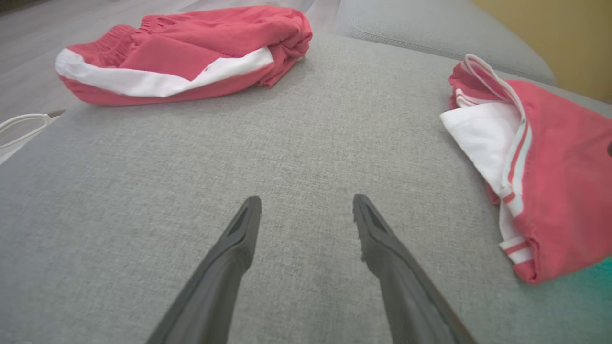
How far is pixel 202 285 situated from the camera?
6.4 cm

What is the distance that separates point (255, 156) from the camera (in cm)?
17.1

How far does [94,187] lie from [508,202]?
0.877 ft

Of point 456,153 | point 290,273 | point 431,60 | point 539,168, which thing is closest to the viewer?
point 290,273

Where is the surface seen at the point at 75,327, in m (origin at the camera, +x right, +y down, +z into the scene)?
(-0.115, 0.073, 0.109)

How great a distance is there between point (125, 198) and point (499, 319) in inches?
9.19

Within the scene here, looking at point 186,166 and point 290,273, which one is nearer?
point 290,273

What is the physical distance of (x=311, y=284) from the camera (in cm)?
12.8

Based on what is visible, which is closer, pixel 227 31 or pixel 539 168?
pixel 539 168

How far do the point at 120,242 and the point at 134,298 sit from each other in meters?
0.034

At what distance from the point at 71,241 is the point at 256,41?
0.641ft

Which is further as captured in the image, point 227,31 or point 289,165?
point 227,31

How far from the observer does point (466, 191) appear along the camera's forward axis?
17.0 centimetres

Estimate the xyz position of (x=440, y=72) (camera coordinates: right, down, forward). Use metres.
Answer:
(0.172, -0.141, 0.295)

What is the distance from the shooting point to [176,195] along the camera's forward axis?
5.86 inches

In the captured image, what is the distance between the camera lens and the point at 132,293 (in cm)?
11.9

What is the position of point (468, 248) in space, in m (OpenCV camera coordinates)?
(0.103, 0.042, 0.146)

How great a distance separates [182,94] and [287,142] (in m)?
0.101

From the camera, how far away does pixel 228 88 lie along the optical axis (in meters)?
0.202

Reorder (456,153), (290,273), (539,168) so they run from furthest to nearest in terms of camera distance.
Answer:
1. (456,153)
2. (539,168)
3. (290,273)

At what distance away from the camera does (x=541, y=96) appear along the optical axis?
0.186 m

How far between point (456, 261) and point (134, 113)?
26.2cm

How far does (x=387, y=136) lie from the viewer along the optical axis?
0.645 feet
